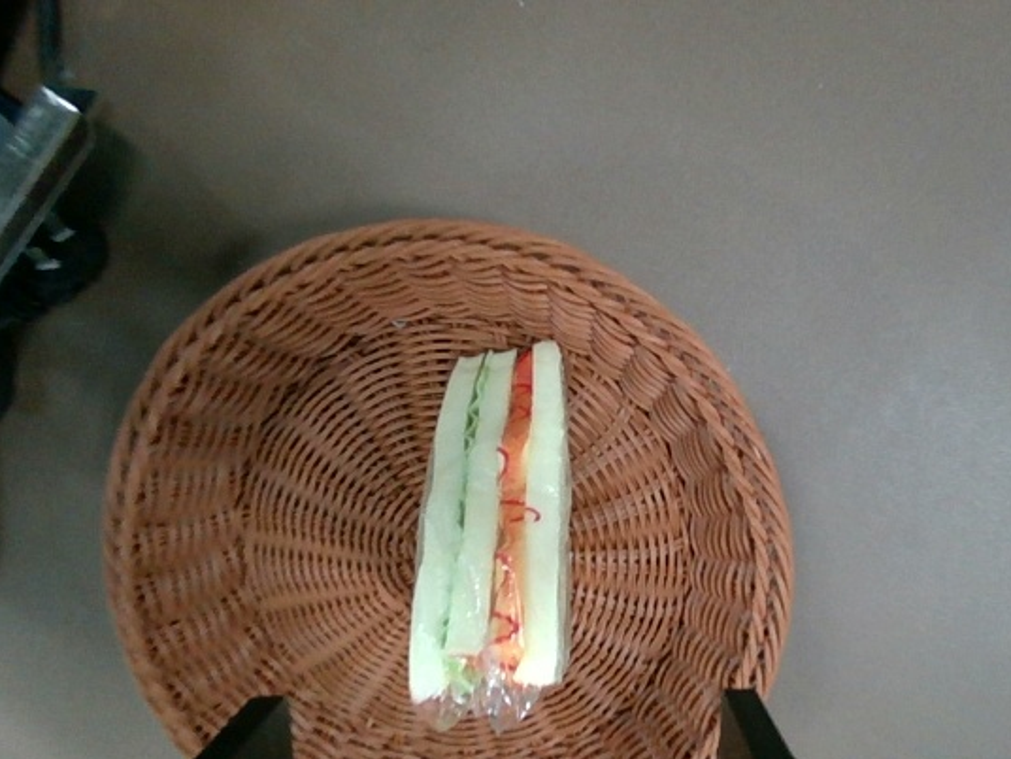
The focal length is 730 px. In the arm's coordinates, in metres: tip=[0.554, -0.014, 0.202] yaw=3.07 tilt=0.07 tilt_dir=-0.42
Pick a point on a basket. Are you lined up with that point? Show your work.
Basket: at (240, 472)
Spot straight below the gripper: (601, 523)
Offset right in the picture ≈ -0.172 m
Offset up in the picture ≈ 0.024 m
Picture right, in the arm's axes = (cos(yaw), sin(yaw)) = (cos(3.07), sin(3.07)) = (-0.997, 0.072)
Picture up, in the arm's axes = (-sin(yaw), cos(yaw)) = (-0.072, -0.997)
Move = offset right × picture right + offset up × picture up = -0.172 × (-0.997, 0.072) + 0.024 × (-0.072, -0.997) = (0.170, -0.036) m
Goal = tip + move = (0.554, -0.014) + (0.170, -0.036) = (0.724, -0.050) m
Distance to move = √(0.170² + (-0.036)²) = 0.174 m
Lined up (within 0.02 m)? 0.174 ≥ 0.02, so no
